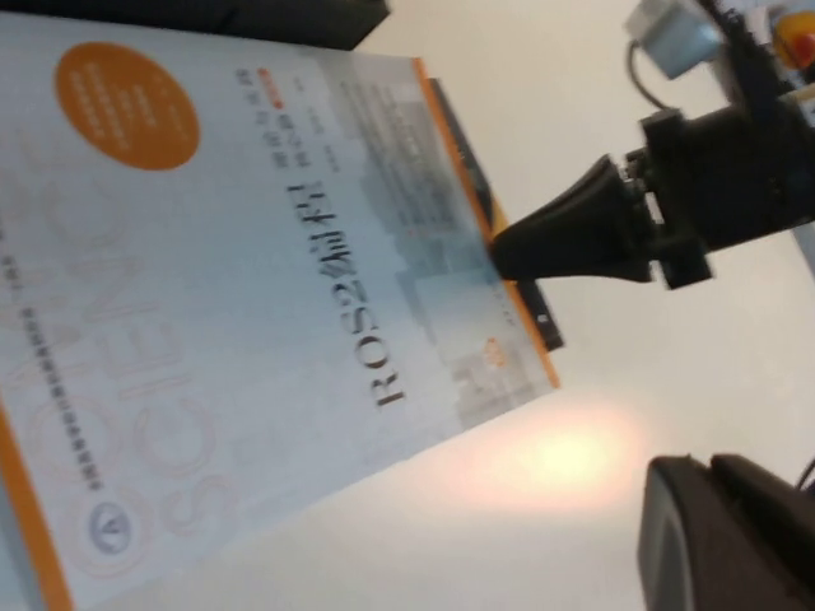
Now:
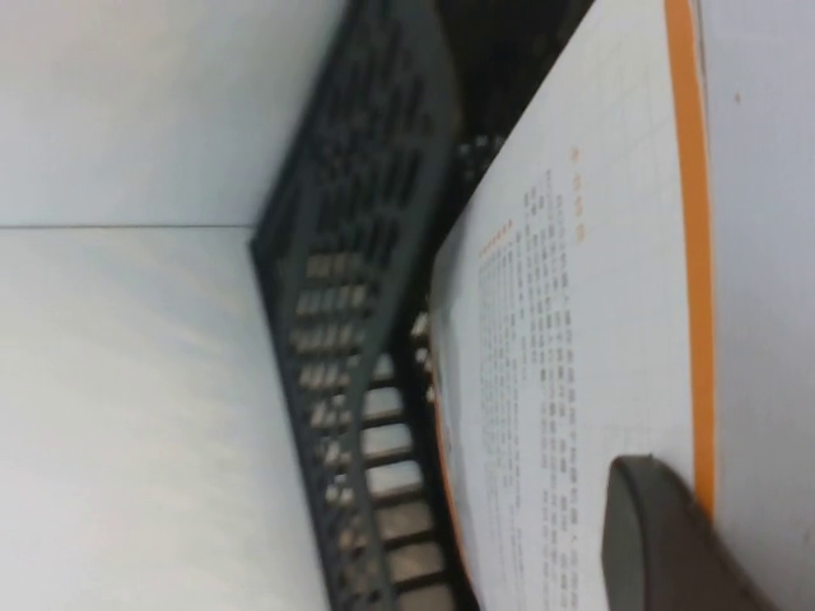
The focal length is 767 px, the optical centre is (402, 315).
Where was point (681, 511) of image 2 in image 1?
on the gripper
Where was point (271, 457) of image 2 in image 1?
out of view
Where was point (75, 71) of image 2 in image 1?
out of view
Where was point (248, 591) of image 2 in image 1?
out of view
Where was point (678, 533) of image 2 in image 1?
on the gripper
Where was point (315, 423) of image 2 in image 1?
out of view
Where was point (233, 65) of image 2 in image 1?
out of view
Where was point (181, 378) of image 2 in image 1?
out of view
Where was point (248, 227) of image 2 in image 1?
out of view
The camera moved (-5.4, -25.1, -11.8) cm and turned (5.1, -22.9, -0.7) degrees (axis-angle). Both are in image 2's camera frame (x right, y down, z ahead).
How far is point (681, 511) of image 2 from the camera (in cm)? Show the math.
Same point in image 1: it moves with the camera, so can't triangulate
Estimated depth ≈ 9.1 cm
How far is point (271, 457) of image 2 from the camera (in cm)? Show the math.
Same point in image 1: out of view, so can't triangulate
Estimated depth ≈ 47.9 cm
